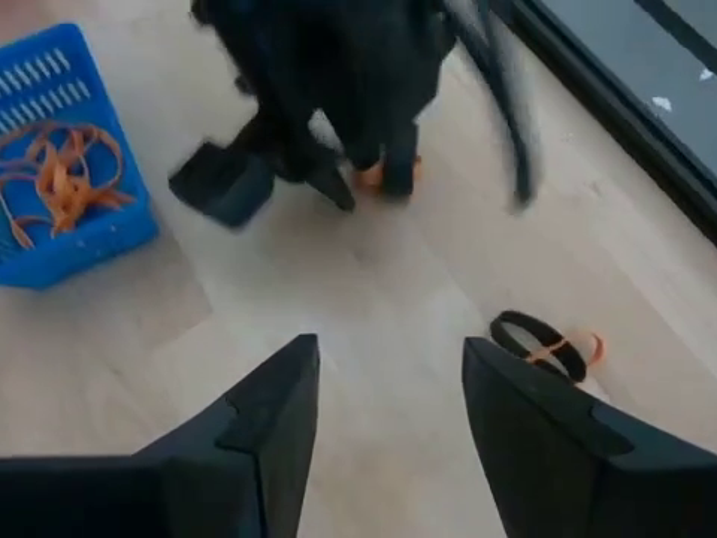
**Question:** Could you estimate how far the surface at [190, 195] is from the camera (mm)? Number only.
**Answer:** 252

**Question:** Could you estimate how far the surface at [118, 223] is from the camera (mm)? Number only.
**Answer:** 270

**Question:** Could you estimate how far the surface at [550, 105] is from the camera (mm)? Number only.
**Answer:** 357

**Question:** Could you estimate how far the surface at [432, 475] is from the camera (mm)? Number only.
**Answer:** 276

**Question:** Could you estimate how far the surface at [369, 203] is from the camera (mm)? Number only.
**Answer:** 332

